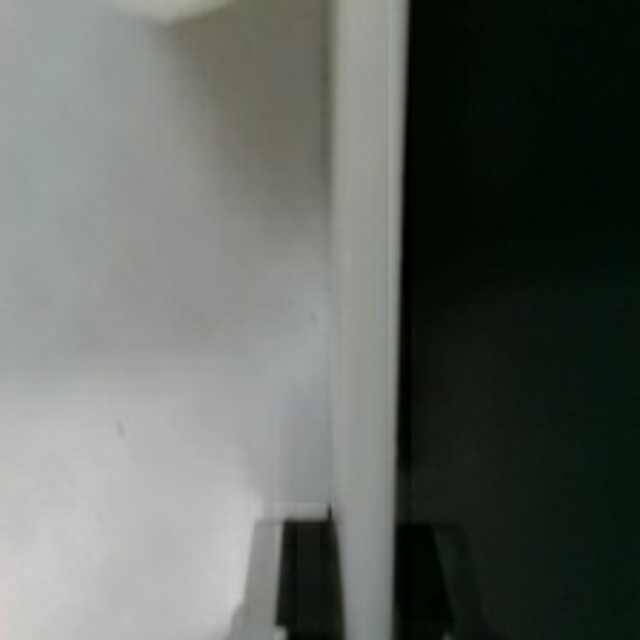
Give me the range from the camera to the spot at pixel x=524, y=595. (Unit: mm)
108

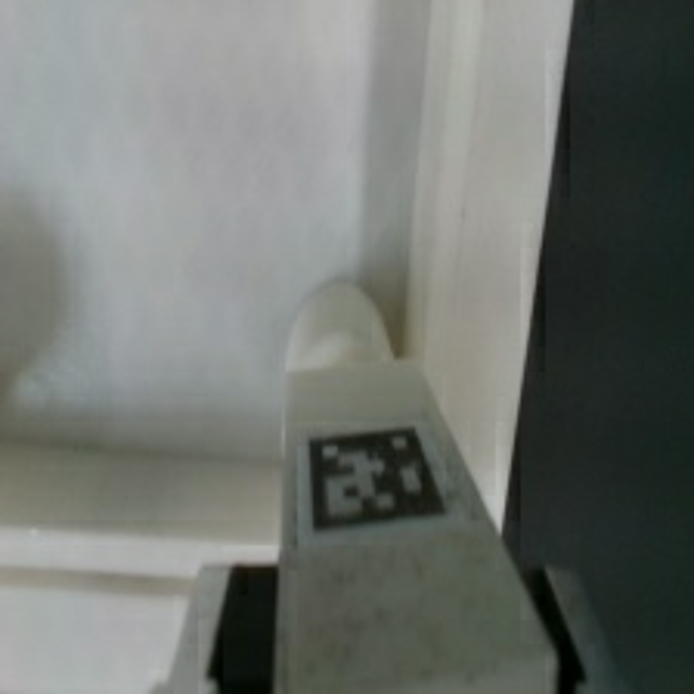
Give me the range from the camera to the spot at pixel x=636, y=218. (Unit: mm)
151

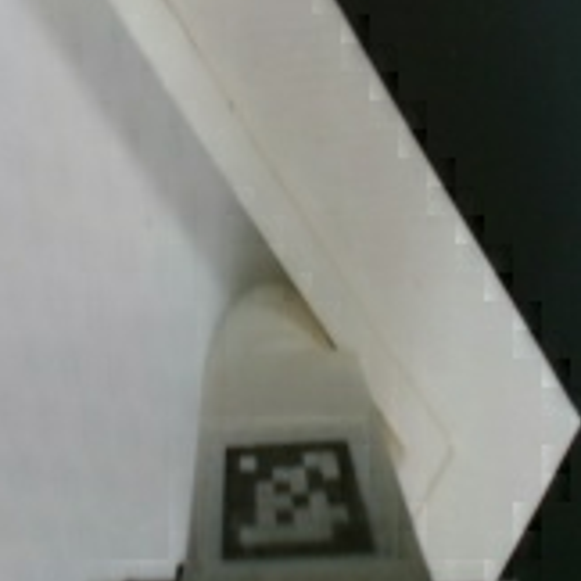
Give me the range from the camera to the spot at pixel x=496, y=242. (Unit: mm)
144

